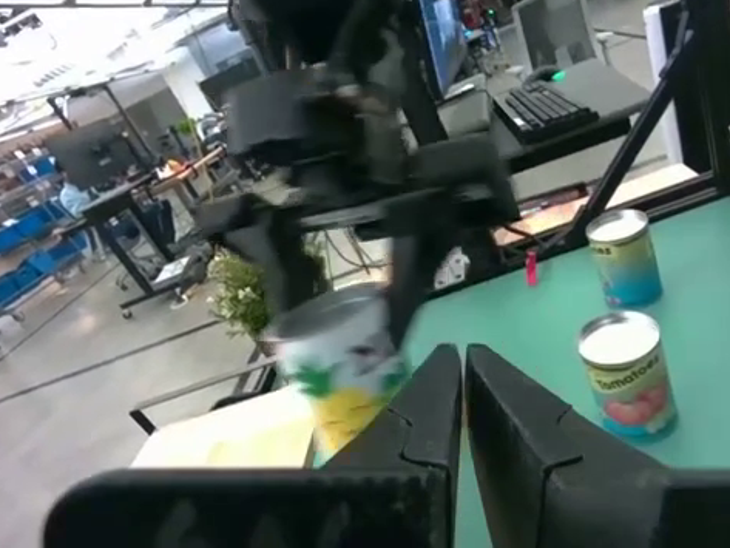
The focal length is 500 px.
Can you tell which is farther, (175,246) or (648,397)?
(175,246)

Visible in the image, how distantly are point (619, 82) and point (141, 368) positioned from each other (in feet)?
10.800

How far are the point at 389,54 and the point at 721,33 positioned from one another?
1.679 feet

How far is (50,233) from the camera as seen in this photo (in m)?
5.550

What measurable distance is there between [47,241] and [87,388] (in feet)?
8.814

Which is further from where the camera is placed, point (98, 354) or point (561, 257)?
point (98, 354)

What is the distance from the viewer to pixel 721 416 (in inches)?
15.65

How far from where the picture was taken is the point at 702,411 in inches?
16.16

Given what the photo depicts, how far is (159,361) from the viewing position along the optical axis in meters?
3.390

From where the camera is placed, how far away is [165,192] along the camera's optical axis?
505.2 centimetres

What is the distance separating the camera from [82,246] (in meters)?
5.782

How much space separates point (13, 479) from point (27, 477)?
119 millimetres

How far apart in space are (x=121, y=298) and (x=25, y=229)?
4.592 feet

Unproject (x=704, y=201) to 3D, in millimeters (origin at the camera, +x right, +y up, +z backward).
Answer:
(490, 105, -671)

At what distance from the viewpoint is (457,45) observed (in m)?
1.245

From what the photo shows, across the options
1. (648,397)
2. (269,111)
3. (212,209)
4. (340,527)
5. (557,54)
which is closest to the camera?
(340,527)

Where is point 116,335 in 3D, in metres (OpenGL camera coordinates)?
(-1.994, -0.501, -4.247)

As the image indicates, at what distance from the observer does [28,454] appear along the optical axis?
3.067 meters

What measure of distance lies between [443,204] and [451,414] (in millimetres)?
188

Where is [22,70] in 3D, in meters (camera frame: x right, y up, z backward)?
(-3.180, 1.904, -5.000)

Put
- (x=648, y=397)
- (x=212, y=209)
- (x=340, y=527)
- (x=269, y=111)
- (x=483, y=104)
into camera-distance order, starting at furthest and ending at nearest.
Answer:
(x=483, y=104) > (x=648, y=397) > (x=212, y=209) > (x=269, y=111) > (x=340, y=527)

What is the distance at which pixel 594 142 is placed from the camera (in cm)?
103.6

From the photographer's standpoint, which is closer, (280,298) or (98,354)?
(280,298)
